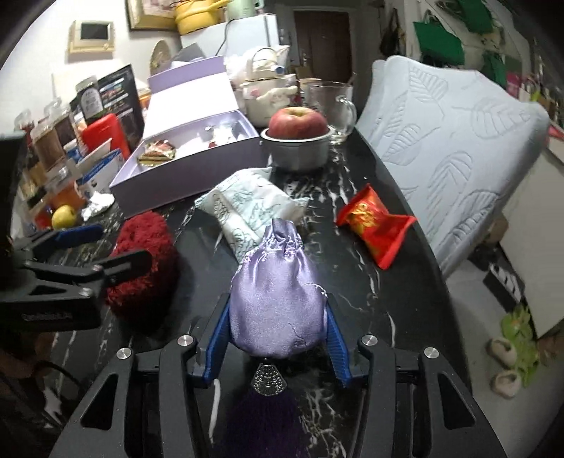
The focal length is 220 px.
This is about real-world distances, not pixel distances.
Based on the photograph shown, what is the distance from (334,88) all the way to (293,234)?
290mm

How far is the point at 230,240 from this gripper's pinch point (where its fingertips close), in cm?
8.4

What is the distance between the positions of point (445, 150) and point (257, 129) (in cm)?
39.1

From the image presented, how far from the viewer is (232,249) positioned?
19.4cm

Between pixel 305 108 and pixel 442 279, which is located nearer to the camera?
pixel 442 279

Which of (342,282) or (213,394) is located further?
(342,282)

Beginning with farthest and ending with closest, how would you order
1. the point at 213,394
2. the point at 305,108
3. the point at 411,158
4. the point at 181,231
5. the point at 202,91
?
the point at 202,91 > the point at 411,158 > the point at 305,108 > the point at 181,231 > the point at 213,394

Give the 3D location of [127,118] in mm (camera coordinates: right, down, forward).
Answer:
(-396, -322, 406)

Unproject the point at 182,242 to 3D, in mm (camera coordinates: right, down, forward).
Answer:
(-102, 2, 218)

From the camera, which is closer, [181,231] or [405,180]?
[181,231]

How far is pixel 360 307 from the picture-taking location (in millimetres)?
149

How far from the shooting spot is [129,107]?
0.39 meters

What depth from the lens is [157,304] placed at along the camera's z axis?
0.547 ft

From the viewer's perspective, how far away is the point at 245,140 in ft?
0.83

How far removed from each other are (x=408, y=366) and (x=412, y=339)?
0.274 feet

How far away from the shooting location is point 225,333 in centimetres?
9.2

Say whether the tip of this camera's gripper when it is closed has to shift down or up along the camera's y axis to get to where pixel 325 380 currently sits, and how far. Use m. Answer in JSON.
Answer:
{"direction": "down", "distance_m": 0.053}

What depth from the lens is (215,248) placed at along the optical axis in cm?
20.8

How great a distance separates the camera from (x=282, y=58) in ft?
1.45

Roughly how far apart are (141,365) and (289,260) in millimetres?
86

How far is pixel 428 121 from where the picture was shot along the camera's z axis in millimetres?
301

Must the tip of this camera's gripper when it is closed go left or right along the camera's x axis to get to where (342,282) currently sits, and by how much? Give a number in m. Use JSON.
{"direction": "right", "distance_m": 0.051}

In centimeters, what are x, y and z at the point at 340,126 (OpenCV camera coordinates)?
(10.6, -19.3, 32.1)

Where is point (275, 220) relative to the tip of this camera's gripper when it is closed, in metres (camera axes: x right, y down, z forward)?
(-0.002, -0.049, 0.003)

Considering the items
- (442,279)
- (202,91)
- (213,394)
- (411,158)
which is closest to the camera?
(213,394)

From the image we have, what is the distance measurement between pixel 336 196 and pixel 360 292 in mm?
127

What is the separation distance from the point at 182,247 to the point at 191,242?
1.1cm
